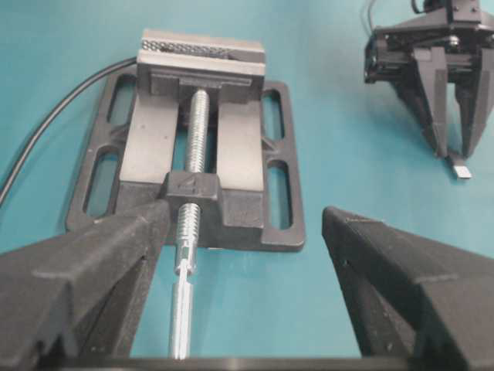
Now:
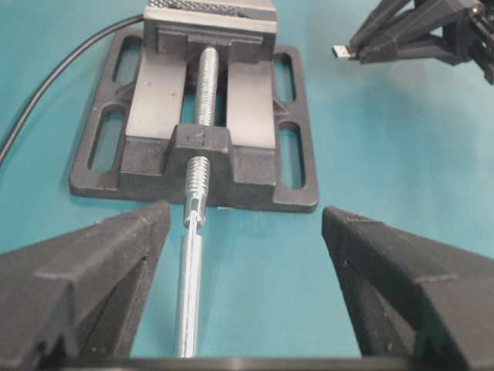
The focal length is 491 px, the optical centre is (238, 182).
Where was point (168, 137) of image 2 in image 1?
[161, 181]
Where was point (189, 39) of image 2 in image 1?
[181, 83]
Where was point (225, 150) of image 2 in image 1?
[215, 197]
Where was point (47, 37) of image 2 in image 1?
[44, 76]
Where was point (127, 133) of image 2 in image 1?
[121, 177]
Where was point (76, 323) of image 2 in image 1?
on the gripper
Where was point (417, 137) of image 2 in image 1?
[402, 172]
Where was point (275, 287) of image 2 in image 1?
[263, 327]
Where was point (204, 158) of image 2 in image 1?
[195, 205]
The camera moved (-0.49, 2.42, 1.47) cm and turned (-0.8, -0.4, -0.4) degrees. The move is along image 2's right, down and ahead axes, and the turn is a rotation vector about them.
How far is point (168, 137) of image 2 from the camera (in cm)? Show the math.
Same point in image 1: (161, 181)
Lens distortion: small
With the camera's turn undone = (161, 181) rotated by (0.8, 0.4, 0.4) degrees = (165, 174)
Shift in y = 174 - 137 = 37 px
Pixels from centre = 174 - 182 = -8 px
Depth = (focal length * move down - pixels from centre * move ahead) / shift = (491 * 2.42 - (-8) * 1.47) / 37 = (1188.22 - (-11.76)) / 37 = 1199.98 / 37 = 32.4 cm
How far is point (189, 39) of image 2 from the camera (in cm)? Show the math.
Same point in image 1: (181, 83)
Lens distortion: small
With the camera's turn undone = (181, 83) rotated by (0.8, 0.4, 0.4) degrees = (185, 76)
Shift in y = 76 - 39 = 37 px
Pixels from centre = 76 - 182 = -106 px
Depth = (focal length * move down - pixels from centre * move ahead) / shift = (491 * 2.42 - (-106) * 1.47) / 37 = (1188.22 - (-155.82)) / 37 = 1344.04 / 37 = 36.3 cm
